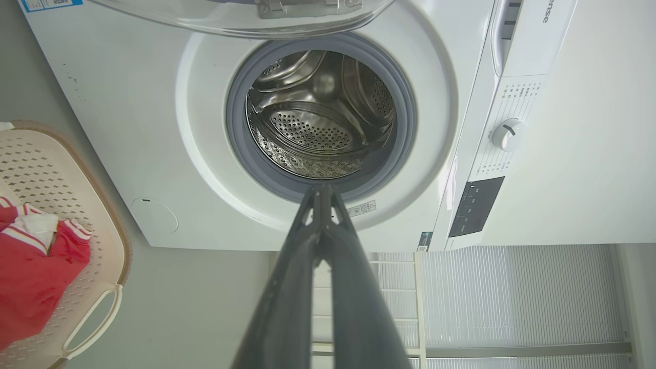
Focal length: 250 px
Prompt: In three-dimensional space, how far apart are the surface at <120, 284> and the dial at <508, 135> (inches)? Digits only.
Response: 28.2

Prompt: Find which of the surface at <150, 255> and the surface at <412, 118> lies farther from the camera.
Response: surface at <150, 255>

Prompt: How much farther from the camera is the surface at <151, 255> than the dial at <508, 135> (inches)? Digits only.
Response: 10.3

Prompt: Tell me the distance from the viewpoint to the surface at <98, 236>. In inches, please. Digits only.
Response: 16.6

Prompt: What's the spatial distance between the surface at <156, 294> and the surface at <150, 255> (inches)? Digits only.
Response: 4.7

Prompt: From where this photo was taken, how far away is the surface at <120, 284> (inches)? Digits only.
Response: 16.3

